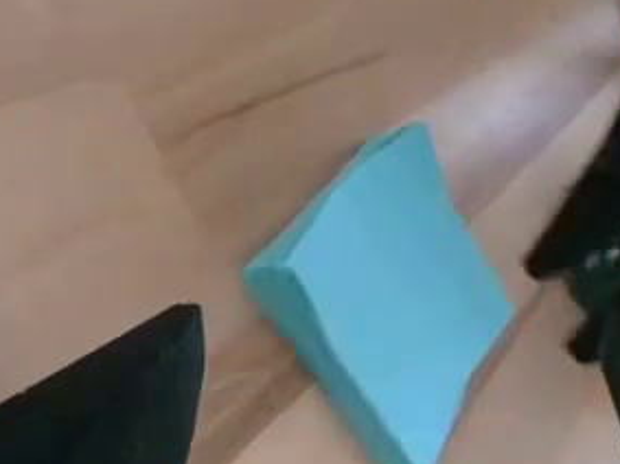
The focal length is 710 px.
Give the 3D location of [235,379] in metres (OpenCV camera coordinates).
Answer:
(-0.018, 0.036, 0.174)

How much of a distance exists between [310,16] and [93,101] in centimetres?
9.3

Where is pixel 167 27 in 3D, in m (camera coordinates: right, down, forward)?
(-0.038, -0.055, 0.189)

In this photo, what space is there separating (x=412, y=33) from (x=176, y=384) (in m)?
0.216

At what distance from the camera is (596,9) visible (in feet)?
1.472

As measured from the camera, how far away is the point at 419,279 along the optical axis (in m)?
0.212

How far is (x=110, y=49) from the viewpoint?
0.570 feet

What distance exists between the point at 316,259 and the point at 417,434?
58mm

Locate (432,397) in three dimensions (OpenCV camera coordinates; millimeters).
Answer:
(36, 48, 205)

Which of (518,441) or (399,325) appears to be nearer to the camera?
(399,325)

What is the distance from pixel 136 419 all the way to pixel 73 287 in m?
0.077

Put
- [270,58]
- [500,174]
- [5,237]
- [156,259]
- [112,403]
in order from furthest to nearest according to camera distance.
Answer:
[500,174]
[270,58]
[156,259]
[5,237]
[112,403]

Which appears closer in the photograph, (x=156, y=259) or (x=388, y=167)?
(x=156, y=259)

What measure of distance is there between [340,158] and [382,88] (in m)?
0.042

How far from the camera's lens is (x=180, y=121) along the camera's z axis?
18.3 centimetres

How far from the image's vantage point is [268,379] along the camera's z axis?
0.181 m

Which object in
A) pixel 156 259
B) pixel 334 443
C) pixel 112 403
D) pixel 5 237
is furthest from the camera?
pixel 334 443

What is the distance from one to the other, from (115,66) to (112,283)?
0.054 m

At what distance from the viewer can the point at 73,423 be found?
0.070 m

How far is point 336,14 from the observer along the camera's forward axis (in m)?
0.244

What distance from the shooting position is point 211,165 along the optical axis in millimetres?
187

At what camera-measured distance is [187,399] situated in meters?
0.099

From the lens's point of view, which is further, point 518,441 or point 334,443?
point 518,441
